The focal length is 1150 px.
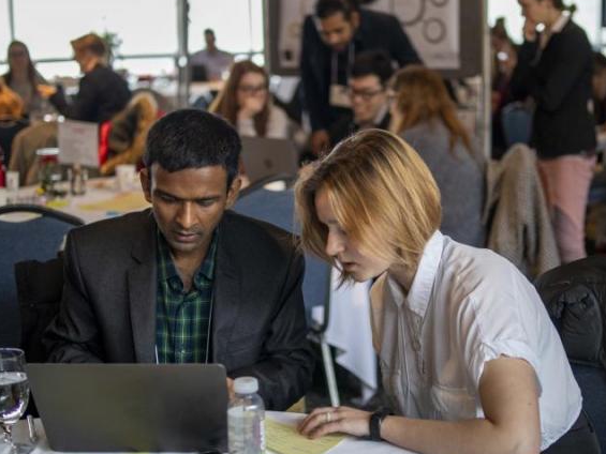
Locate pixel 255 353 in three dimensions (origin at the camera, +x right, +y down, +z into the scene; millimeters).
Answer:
(-99, 266, 2406)

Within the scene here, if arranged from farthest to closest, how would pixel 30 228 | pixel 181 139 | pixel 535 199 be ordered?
pixel 535 199 → pixel 30 228 → pixel 181 139

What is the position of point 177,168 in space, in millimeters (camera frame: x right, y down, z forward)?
(-244, -114, 2243)

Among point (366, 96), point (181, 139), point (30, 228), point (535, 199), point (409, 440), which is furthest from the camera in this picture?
point (366, 96)

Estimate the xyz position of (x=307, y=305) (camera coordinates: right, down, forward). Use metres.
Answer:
(0.02, 0.27, 4.00)

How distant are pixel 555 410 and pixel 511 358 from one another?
0.22m

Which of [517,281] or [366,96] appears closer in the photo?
[517,281]

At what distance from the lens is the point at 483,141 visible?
20.3 feet

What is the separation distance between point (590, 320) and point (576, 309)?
1.3 inches

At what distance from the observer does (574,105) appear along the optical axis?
551cm

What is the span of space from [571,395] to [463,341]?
27cm

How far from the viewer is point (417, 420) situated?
74.3 inches

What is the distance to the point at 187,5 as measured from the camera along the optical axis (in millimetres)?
6829

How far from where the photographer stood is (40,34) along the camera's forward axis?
7.37 metres

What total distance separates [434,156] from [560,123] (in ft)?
4.14

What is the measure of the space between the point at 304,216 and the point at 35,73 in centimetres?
540

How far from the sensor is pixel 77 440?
1924 millimetres

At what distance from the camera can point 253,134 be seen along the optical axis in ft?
19.9

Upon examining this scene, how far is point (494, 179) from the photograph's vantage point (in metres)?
4.50

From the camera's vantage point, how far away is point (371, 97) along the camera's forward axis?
5221 millimetres

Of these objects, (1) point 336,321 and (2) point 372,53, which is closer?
(1) point 336,321

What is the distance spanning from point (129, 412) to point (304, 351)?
0.68 metres
